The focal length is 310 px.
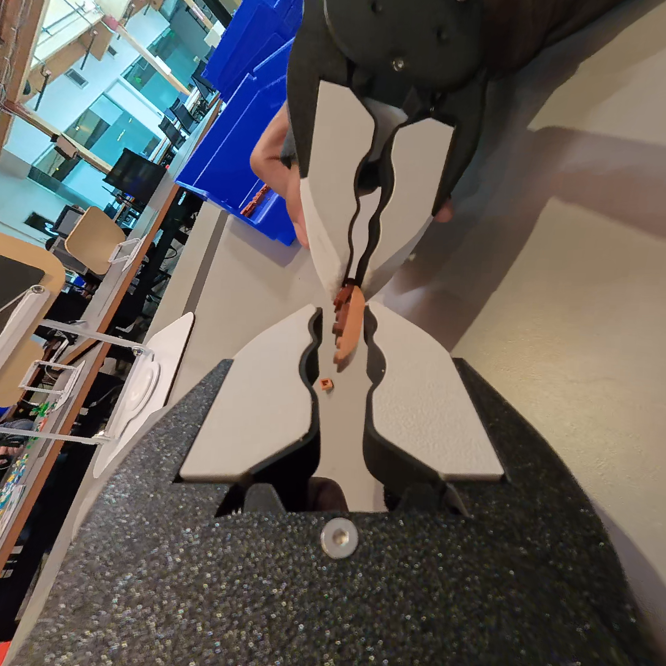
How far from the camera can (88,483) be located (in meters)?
0.449

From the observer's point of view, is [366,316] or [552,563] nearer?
[552,563]

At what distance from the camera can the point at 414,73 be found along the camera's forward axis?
0.425ft

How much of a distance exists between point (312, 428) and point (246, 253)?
16.34 inches

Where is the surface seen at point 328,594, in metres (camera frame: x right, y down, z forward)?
(0.000, 0.037, 0.044)

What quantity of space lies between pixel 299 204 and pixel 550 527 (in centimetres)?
16.4

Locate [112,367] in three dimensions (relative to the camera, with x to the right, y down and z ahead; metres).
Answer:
(-1.819, 0.276, 2.619)

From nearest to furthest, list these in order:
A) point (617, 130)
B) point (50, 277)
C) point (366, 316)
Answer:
point (366, 316) < point (617, 130) < point (50, 277)

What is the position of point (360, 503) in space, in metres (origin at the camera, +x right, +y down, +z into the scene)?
(0.016, 0.093, 0.168)

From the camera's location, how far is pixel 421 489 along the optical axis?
0.195 feet

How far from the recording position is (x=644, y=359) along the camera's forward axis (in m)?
0.115

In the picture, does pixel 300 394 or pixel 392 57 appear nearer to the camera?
pixel 300 394

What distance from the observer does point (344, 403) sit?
8.09 inches

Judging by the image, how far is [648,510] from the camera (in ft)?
0.326

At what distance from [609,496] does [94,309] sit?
2289mm

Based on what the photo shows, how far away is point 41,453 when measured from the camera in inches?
51.77

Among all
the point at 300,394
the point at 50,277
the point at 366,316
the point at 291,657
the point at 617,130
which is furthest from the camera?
the point at 50,277

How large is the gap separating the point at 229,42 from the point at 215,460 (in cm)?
104.7

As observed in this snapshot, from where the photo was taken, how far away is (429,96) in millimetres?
137

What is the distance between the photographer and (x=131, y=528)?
5.7 cm

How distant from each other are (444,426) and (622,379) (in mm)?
99

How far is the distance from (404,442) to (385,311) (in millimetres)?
59

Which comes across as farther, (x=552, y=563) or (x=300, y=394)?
(x=300, y=394)
